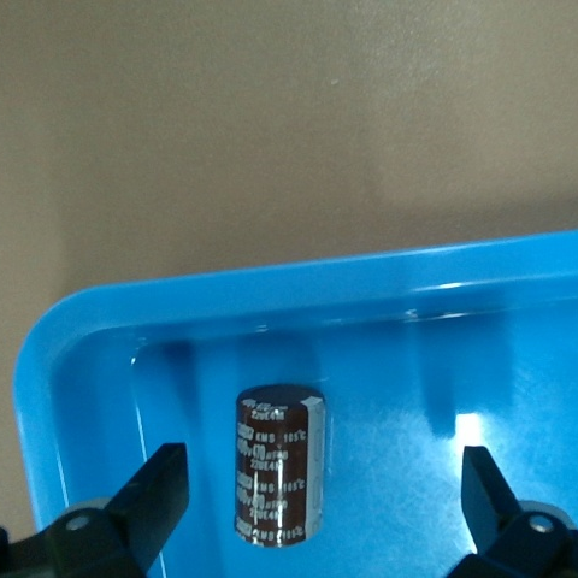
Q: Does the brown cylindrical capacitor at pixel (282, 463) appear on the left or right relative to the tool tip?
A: left
